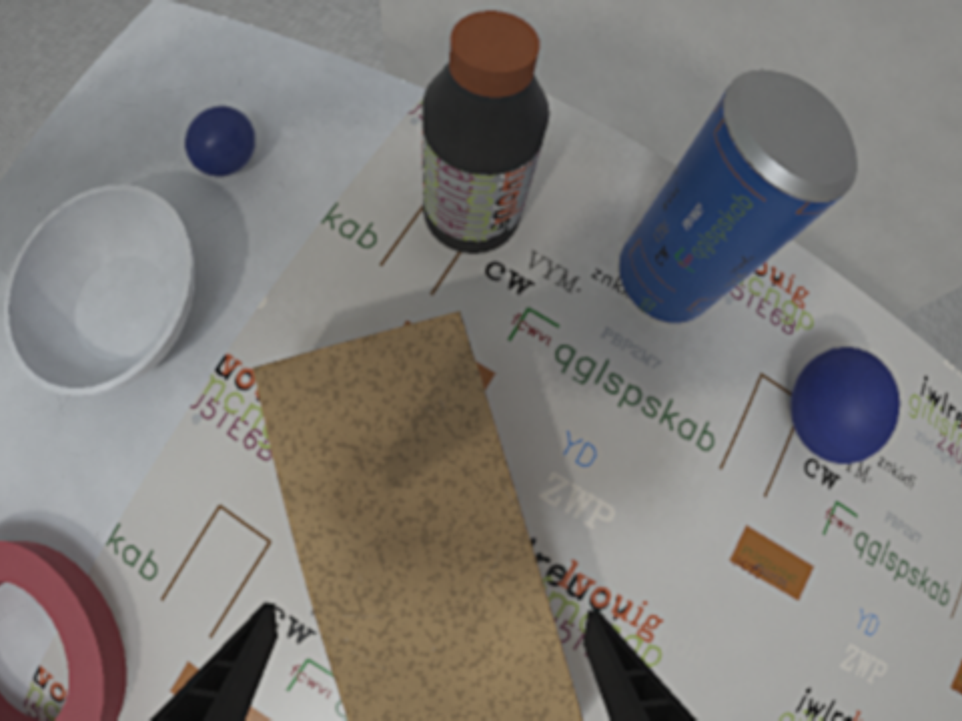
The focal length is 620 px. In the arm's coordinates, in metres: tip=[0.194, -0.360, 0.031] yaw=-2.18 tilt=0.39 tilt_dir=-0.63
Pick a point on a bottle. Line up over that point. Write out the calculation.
Bottle: pixel (482, 133)
Going straight down, the gripper lands at: (430, 597)
Offset right in the picture ≈ 0.014 m
Offset up in the picture ≈ 0.158 m
Picture right, in the arm's axes = (cos(yaw), sin(yaw)) = (cos(-2.18), sin(-2.18)) = (-0.572, -0.820)
Picture up, in the arm's axes = (-sin(yaw), cos(yaw)) = (0.820, -0.572)
Move = offset right × picture right + offset up × picture up = 0.014 × (-0.572, -0.820) + 0.158 × (0.820, -0.572) = (0.122, -0.102) m
Goal = tip + move = (0.194, -0.360) + (0.122, -0.102) = (0.316, -0.462) m
Length of the move = √(0.122² + (-0.102)²) = 0.159 m
Lined up already (within 0.02 m)? 0.159 ≥ 0.02, so no
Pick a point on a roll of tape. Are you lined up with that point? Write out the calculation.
Roll of tape: pixel (67, 609)
Going straight down, the gripper lands at: (430, 597)
Offset right in the picture ≈ -0.163 m
Offset up in the picture ≈ -0.026 m
Picture right, in the arm's axes = (cos(yaw), sin(yaw)) = (cos(-2.18), sin(-2.18)) = (-0.572, -0.820)
Picture up, in the arm's axes = (-sin(yaw), cos(yaw)) = (0.820, -0.572)
Move = offset right × picture right + offset up × picture up = -0.163 × (-0.572, -0.820) + (-0.026) × (0.820, -0.572) = (0.072, 0.149) m
Goal = tip + move = (0.194, -0.360) + (0.072, 0.149) = (0.266, -0.211) m
Length of the move = √(0.072² + 0.149²) = 0.165 m
Lined up (within 0.02 m)? 0.165 ≥ 0.02, so no
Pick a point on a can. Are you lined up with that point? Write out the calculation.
Can: pixel (738, 195)
Going straight down, the gripper lands at: (430, 597)
Offset right in the picture ≈ 0.096 m
Offset up in the picture ≈ 0.128 m
Picture right, in the arm's axes = (cos(yaw), sin(yaw)) = (cos(-2.18), sin(-2.18)) = (-0.572, -0.820)
Picture up, in the arm's axes = (-sin(yaw), cos(yaw)) = (0.820, -0.572)
Move = offset right × picture right + offset up × picture up = 0.096 × (-0.572, -0.820) + 0.128 × (0.820, -0.572) = (0.050, -0.152) m
Goal = tip + move = (0.194, -0.360) + (0.050, -0.152) = (0.244, -0.512) m
Length of the move = √(0.050² + (-0.152)²) = 0.160 m
Lined up (within 0.02 m)? 0.160 ≥ 0.02, so no
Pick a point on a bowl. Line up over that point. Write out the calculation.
Bowl: pixel (99, 291)
Going straight down, the gripper lands at: (430, 597)
Offset right in the picture ≈ -0.175 m
Offset up in the picture ≈ 0.132 m
Picture right, in the arm's axes = (cos(yaw), sin(yaw)) = (cos(-2.18), sin(-2.18)) = (-0.572, -0.820)
Picture up, in the arm's axes = (-sin(yaw), cos(yaw)) = (0.820, -0.572)
Move = offset right × picture right + offset up × picture up = -0.175 × (-0.572, -0.820) + 0.132 × (0.820, -0.572) = (0.208, 0.068) m
Goal = tip + move = (0.194, -0.360) + (0.208, 0.068) = (0.402, -0.292) m
Length of the move = √(0.208² + 0.068²) = 0.219 m
Lined up already (within 0.02 m)? 0.219 ≥ 0.02, so no
